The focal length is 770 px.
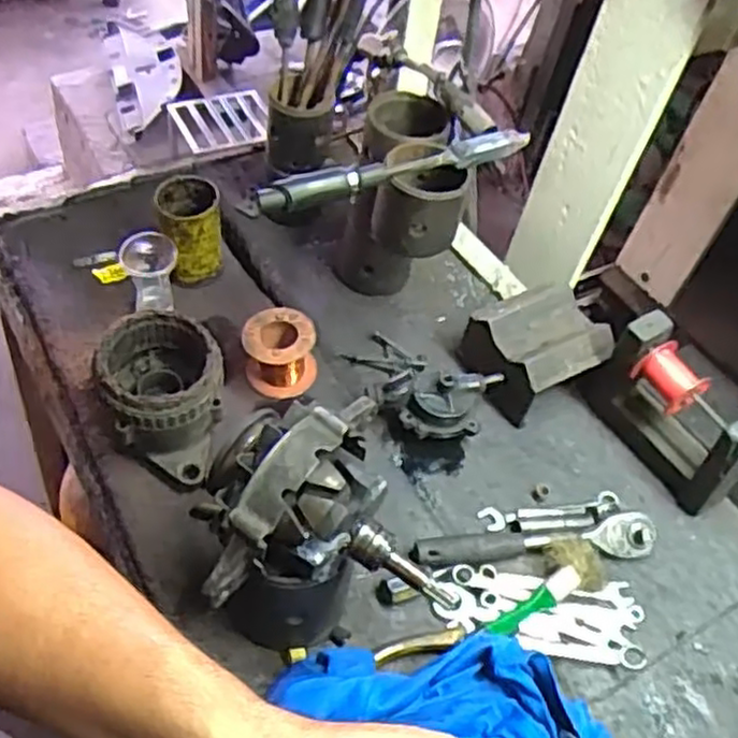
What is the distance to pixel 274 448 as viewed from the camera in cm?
53.1

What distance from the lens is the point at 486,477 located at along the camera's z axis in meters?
0.851

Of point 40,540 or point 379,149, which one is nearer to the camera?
point 40,540

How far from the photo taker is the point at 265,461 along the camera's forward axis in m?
0.526

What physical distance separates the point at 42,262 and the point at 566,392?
0.665 m

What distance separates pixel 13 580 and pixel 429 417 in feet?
1.711

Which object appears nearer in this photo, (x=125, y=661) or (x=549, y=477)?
(x=125, y=661)

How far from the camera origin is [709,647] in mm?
761

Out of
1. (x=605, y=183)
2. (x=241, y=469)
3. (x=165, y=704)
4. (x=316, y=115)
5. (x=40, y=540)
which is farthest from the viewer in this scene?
(x=605, y=183)

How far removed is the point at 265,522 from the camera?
1.710 feet

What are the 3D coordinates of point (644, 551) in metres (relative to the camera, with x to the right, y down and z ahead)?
(0.272, 0.182, 0.787)

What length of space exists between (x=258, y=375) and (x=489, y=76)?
2.049 metres

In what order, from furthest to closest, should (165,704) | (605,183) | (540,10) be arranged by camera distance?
(540,10)
(605,183)
(165,704)

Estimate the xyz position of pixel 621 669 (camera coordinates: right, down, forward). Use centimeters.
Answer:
(23.2, 27.8, 72.5)

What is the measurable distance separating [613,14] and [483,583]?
678 mm

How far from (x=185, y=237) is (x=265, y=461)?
45.2 cm

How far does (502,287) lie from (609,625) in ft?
1.456

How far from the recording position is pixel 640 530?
791 mm

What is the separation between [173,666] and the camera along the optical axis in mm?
355

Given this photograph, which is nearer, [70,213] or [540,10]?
[70,213]

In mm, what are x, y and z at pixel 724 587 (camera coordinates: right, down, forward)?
(355, 220, 801)

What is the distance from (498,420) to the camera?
89.1 centimetres

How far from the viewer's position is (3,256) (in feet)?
3.143
